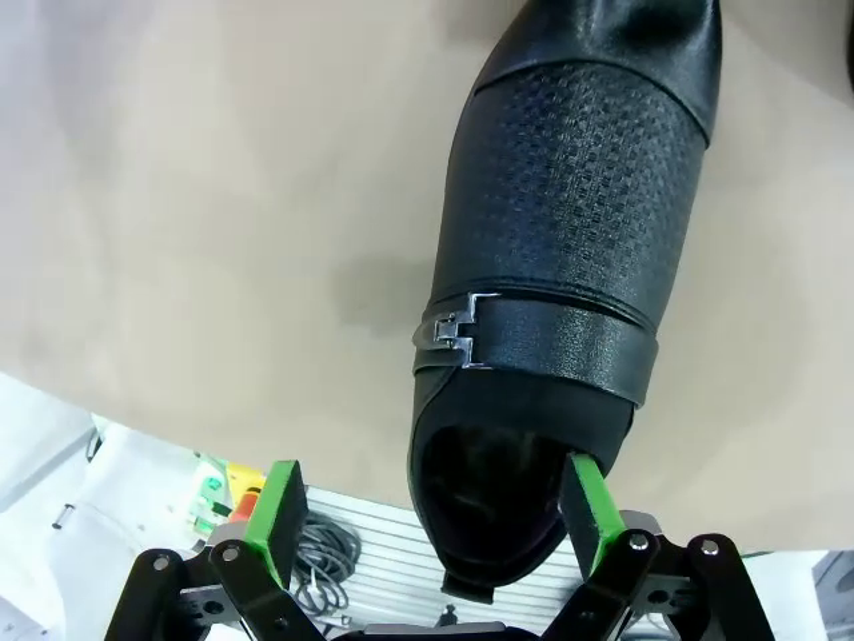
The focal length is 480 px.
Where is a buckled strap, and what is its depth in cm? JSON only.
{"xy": [490, 333], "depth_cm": 14.4}
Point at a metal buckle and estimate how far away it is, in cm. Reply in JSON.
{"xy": [437, 334], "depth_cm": 15.9}
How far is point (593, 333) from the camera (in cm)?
13.4
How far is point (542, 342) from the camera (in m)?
0.137
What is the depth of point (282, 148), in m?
0.199
